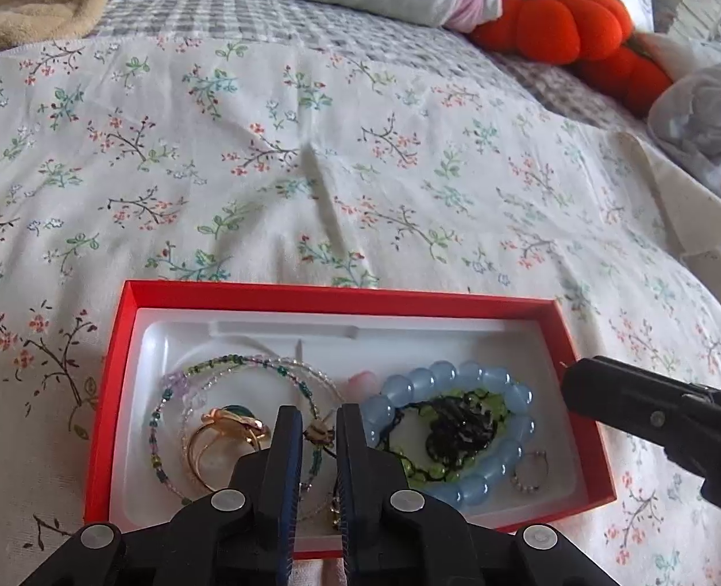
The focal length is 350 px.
Camera distance of point column 288, row 390?
roughly 149 mm

Estimate the camera's range to point column 195, row 151.
roughly 296 mm

Figure out whether point column 370, row 85 or point column 154, row 400 is nearer the camera.
point column 154, row 400

What depth does the camera see point column 492, row 272 at?
roughly 265 mm

